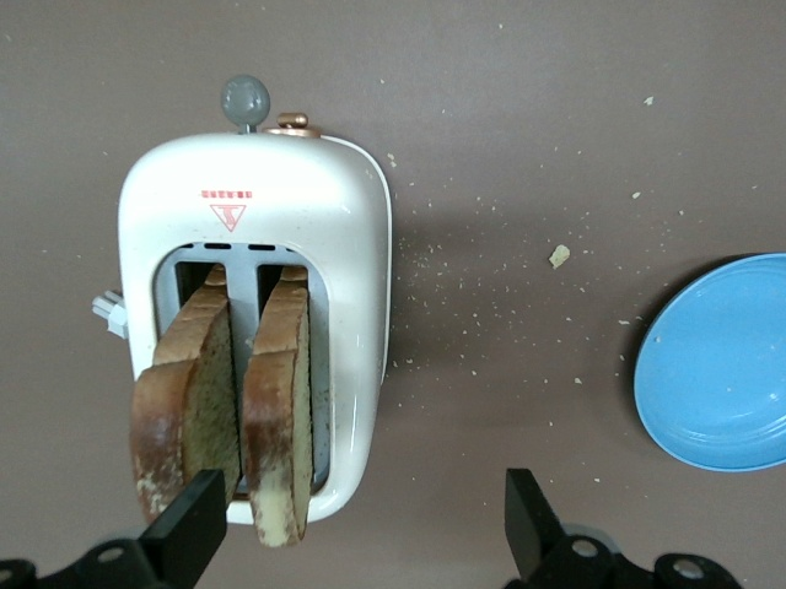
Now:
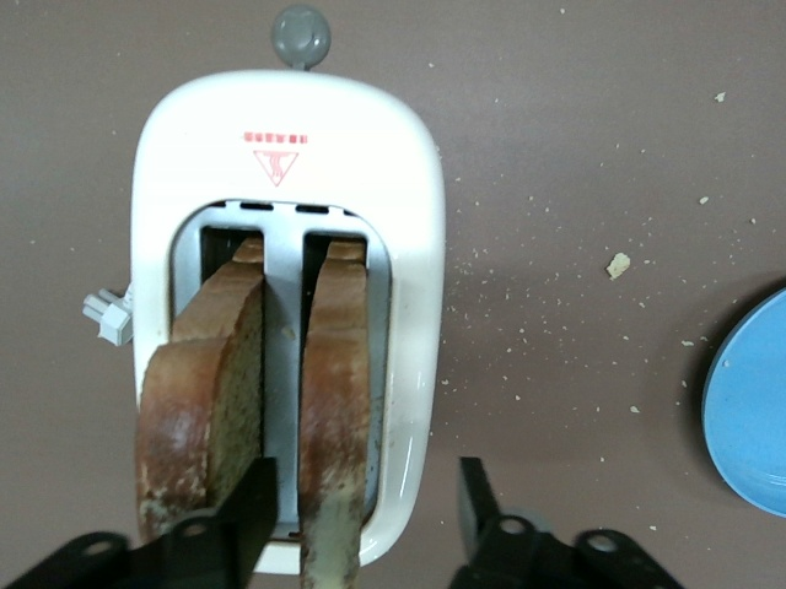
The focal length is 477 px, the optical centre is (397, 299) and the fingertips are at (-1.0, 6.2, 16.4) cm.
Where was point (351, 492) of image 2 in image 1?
[282, 472]
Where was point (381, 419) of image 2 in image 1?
[328, 407]
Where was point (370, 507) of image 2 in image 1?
[325, 474]
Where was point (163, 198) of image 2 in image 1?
[143, 242]
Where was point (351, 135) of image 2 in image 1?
[287, 189]
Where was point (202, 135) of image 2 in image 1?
[168, 194]
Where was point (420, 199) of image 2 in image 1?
[346, 236]
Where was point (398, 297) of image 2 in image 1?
[334, 314]
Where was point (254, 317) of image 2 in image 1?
[221, 334]
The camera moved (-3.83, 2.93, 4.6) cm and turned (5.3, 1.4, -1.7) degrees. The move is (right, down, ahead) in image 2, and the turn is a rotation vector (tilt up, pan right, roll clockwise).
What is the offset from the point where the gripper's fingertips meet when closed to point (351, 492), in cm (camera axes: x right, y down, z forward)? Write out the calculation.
In image 1: (282, 472)
Lens distortion: small
Corrected for the turn = (282, 472) rotated by (-5.3, -1.4, 1.7) degrees = (259, 521)
Disparity in x = 259 - 351 = -92 px
Pixels from centre = 259 - 397 = -138 px
Depth = (focal length · move right - pixels from centre · move ahead) / disparity = (477 · (-3.83) - (-138) · 4.6) / (-92) = (-1826.91 - (-634.8)) / (-92) = -1192.11 / (-92) = 13.0 cm
Right of the camera = (x - centre x) · depth / focal length = (351 - 397) · 13.0 / 477 = -1.3 cm
Down from the camera = (y - centre y) · depth / focal length = (492 - 299) · 13.0 / 477 = 5.3 cm
From the fingertips = (right, down, depth) - fingertips = (-1.3, 5.3, 13.0) - (-1.0, 6.2, 16.4) = (-0.3, -0.9, -3.4) cm
Between the fingers? maybe
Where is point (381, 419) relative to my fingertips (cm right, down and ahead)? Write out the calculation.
In image 1: (328, 407)
Lens distortion: small
Corrected for the turn = (328, 407) rotated by (-5.3, -1.4, 1.7) degrees = (310, 453)
Disparity in x = 310 - 381 = -71 px
Pixels from centre = 310 - 397 = -87 px
Depth = (focal length · move right - pixels from centre · move ahead) / disparity = (477 · (-3.83) - (-87) · 4.6) / (-71) = (-1826.91 - (-400.2)) / (-71) = -1426.71 / (-71) = 20.1 cm
Right of the camera = (x - centre x) · depth / focal length = (381 - 397) · 20.1 / 477 = -0.7 cm
Down from the camera = (y - centre y) · depth / focal length = (419 - 299) · 20.1 / 477 = 5.1 cm
From the fingertips = (right, down, depth) - fingertips = (-0.7, 5.1, 20.1) - (-1.0, 6.2, 16.4) = (0.3, -1.1, 3.7) cm
Between the fingers? no
